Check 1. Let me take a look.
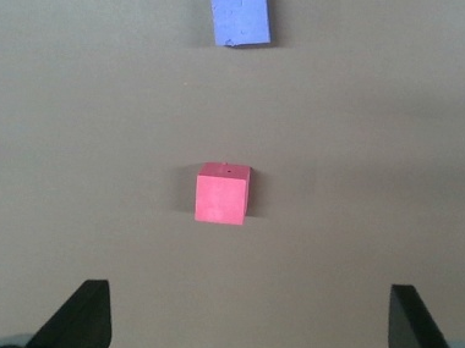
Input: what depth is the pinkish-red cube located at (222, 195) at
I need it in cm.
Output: 58.6
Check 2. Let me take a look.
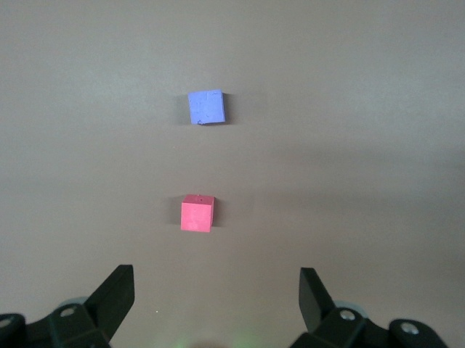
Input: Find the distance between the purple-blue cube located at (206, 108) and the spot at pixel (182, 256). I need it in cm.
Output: 34.4
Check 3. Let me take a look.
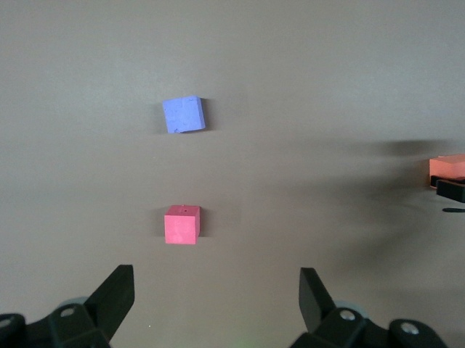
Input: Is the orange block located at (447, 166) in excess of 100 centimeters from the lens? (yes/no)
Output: No
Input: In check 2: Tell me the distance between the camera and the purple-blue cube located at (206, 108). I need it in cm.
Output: 52.4
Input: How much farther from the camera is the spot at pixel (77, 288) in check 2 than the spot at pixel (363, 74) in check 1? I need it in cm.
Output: 9.1
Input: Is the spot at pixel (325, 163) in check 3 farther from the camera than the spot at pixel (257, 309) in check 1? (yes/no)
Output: No
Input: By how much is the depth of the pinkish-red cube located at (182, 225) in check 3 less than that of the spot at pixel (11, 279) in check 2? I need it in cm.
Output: 12.6
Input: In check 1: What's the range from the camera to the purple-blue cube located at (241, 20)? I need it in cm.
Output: 52.6
